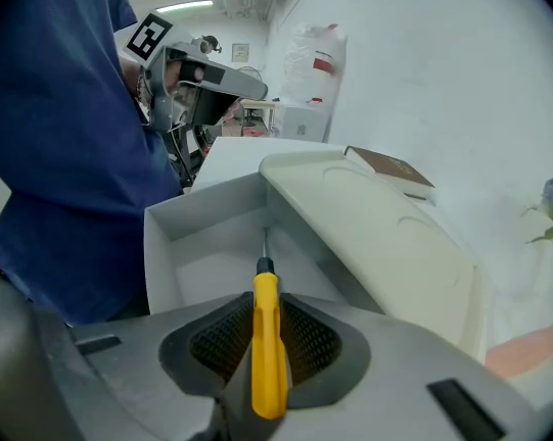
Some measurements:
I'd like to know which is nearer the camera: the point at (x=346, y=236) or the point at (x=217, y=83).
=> Of the two, the point at (x=346, y=236) and the point at (x=217, y=83), the one nearest the camera is the point at (x=346, y=236).
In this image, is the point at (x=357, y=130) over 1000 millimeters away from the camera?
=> No
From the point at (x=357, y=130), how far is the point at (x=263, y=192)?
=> The distance from the point at (x=357, y=130) to the point at (x=263, y=192) is 724 millimeters.
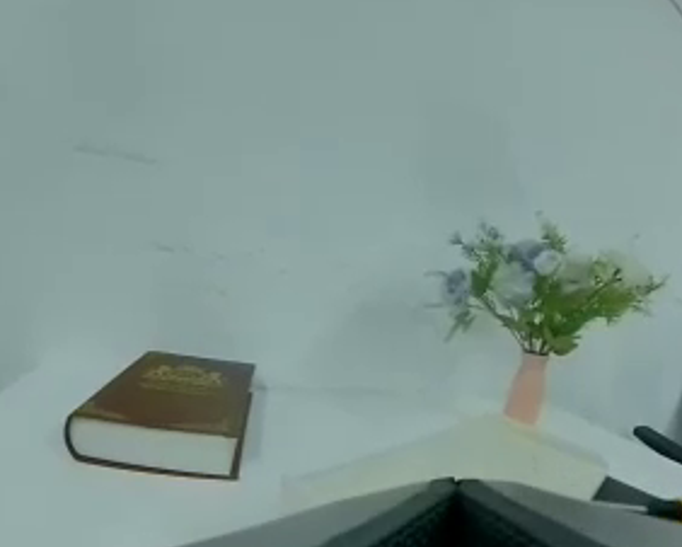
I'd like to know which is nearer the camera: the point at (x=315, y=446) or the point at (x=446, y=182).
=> Of the two, the point at (x=315, y=446) and the point at (x=446, y=182), the one nearest the camera is the point at (x=315, y=446).
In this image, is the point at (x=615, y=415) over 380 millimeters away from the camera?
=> Yes
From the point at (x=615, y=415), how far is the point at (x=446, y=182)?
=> The distance from the point at (x=615, y=415) to the point at (x=446, y=182) is 872 millimeters.
